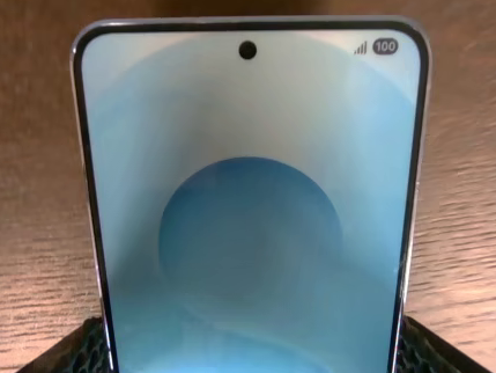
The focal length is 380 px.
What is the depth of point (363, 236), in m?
0.085
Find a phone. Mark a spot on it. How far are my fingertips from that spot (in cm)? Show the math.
Where the fingertips would meet: at (251, 338), depth ≈ 9.5 cm
Phone: at (250, 116), depth ≈ 7.9 cm
Forward = object depth − fingertip depth = 7.9 − 9.5 = -1.6 cm
Right of the fingertips ≈ 0.0 cm
Down from the fingertips ≈ -5.3 cm
Total distance = √(forward² + right² + down²) = √((-1.6)² + 0.0² + (-5.3)²) = 5.5 cm
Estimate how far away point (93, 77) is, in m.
0.077
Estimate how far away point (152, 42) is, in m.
0.076
